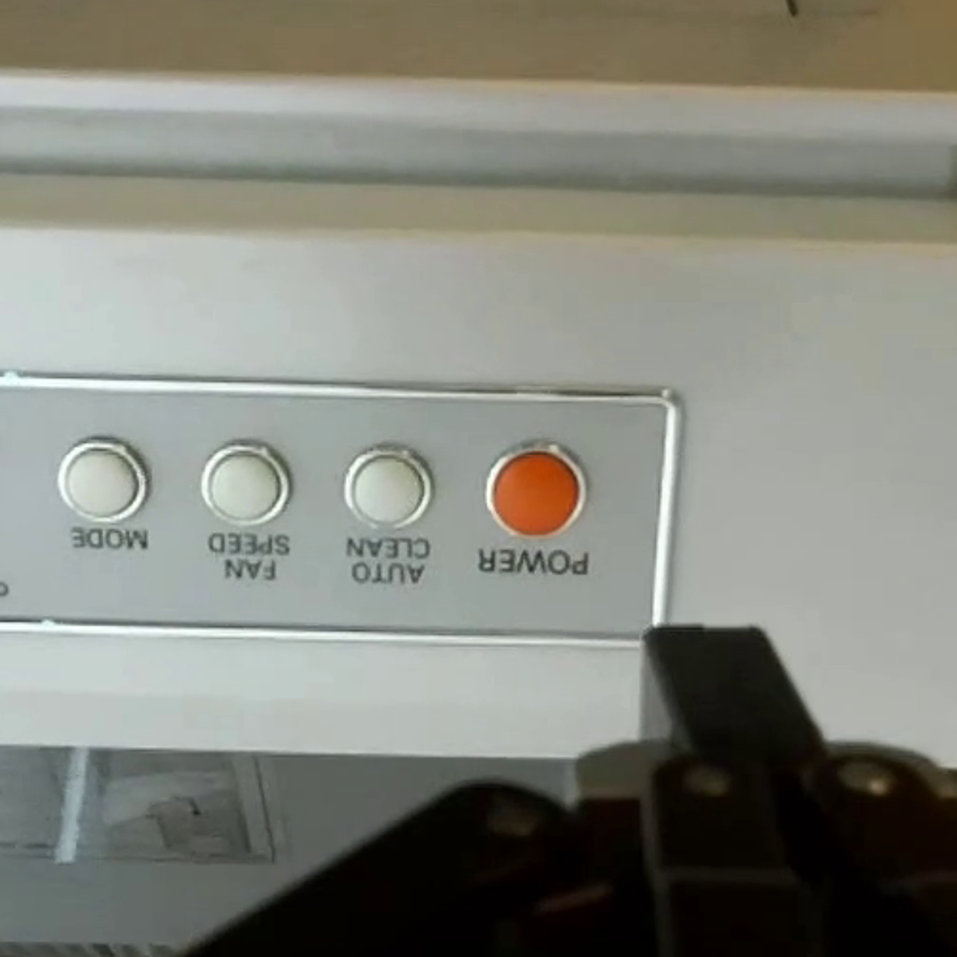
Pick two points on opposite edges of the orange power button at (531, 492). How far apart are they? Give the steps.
Physical size ≈ 1.7 cm
Edges: (488, 492), (583, 492)
Apparent size = 583 - 488 = 95 px
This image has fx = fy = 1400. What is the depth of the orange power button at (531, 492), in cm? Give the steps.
Distance = focal length × physical size / apparent size = 1400 × 1.7 / 95 = 25.1 cm
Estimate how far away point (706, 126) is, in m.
0.24
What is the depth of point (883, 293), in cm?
24.1
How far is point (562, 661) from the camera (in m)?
0.27
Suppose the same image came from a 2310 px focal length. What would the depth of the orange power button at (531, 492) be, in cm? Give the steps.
Distance = focal length × physical size / apparent size = 2310 × 1.7 / 95 = 41.3 cm
